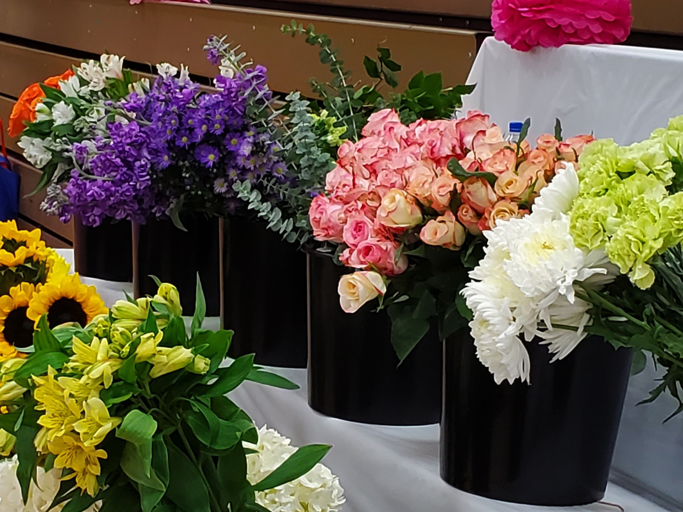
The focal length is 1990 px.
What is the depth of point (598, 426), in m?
2.24
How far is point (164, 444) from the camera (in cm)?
212.1
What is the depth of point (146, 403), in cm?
212.8
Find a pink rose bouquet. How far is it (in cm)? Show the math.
Position in the image: (426, 210)
Edge pixels: (339, 284), (558, 131)
Apparent size = √((558 − 339)² + (284 − 131)²) = 267 px
Physical size ≈ 30.5 cm
Distance from the camera = focal length × physical size / apparent size = 1990 × 30.5 / 267 = 227.3 cm
